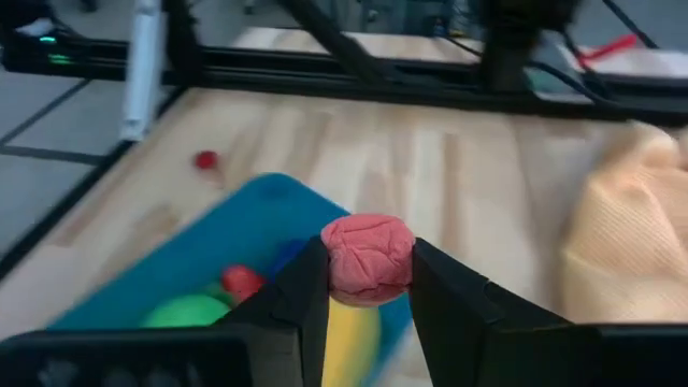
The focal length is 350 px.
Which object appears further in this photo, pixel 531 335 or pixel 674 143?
pixel 674 143

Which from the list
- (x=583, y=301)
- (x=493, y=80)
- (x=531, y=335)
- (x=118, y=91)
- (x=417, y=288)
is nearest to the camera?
(x=531, y=335)

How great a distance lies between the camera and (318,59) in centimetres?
42.6

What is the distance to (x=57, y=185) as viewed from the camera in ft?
1.016

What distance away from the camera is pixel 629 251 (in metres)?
0.220

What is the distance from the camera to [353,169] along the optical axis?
31.8cm

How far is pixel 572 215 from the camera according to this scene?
0.268 m

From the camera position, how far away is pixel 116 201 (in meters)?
0.295

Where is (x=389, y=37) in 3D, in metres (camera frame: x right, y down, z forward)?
(0.070, -0.228, 0.513)

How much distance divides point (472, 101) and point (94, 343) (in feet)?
1.279

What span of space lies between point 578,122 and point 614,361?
15.69 inches

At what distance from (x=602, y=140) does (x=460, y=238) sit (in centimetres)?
20.1

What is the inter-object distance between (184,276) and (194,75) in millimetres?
300

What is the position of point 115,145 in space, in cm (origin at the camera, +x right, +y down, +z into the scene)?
(-22.7, -4.7, 34.8)

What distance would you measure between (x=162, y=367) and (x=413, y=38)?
549 mm

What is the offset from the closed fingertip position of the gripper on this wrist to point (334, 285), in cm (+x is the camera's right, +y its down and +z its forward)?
(-1.2, 0.6, -1.9)

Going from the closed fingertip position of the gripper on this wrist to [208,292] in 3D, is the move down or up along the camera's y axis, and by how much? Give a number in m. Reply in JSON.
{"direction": "down", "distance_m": 0.039}

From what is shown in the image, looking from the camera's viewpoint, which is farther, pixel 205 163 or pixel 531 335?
pixel 205 163

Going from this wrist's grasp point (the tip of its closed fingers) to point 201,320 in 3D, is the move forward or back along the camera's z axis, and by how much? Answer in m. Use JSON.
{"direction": "forward", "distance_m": 0.064}

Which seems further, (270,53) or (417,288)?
(270,53)

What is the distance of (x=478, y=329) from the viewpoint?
0.061 meters

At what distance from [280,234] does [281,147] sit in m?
0.129

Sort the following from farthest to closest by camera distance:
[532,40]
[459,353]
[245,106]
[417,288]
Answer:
[245,106] → [532,40] → [417,288] → [459,353]

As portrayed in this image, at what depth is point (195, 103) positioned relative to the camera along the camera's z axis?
0.400 meters

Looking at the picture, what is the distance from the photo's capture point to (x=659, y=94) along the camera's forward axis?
366 mm

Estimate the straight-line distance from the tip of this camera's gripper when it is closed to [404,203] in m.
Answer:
0.183

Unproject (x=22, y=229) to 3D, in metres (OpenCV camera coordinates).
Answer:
(-0.254, 0.030, 0.275)
